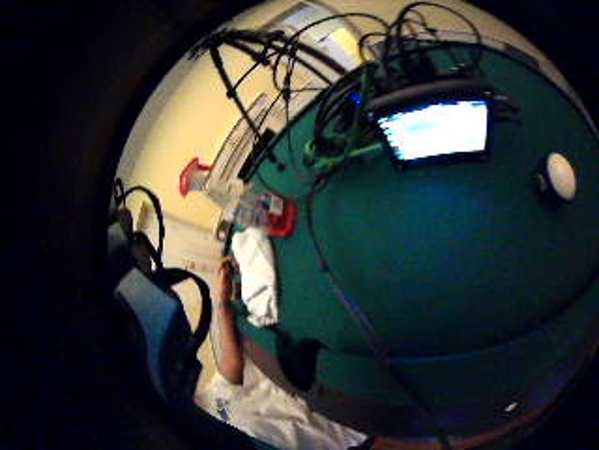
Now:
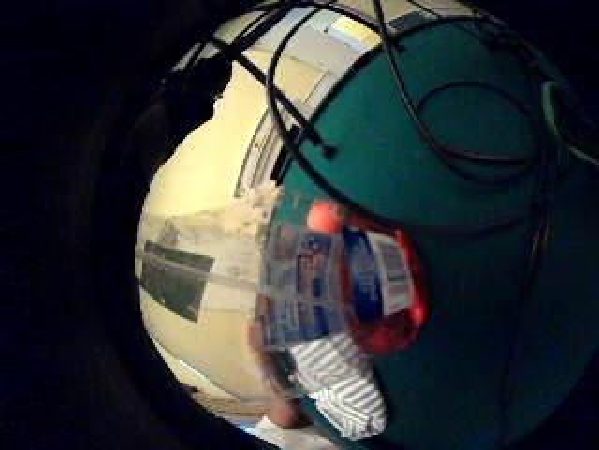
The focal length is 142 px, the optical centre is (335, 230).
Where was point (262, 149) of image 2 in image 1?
[236, 146]
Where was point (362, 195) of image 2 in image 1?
[285, 191]
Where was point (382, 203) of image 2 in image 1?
[290, 194]
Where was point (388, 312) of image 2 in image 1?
[270, 212]
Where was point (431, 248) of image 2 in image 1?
[297, 207]
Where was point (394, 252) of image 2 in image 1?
[277, 202]
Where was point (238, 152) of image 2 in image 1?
[211, 149]
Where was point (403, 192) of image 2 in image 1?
[296, 189]
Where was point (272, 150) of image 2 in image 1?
[243, 150]
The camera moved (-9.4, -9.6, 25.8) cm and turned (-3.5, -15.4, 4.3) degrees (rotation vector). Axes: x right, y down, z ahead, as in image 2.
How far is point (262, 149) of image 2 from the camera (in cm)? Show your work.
Same point in image 1: (236, 146)
Lens distortion: too large to triangulate
Depth by eye ~ 210.5 cm
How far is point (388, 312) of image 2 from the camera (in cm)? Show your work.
Same point in image 1: (270, 212)
Lens distortion: too large to triangulate
Depth by eye ~ 6.8 cm
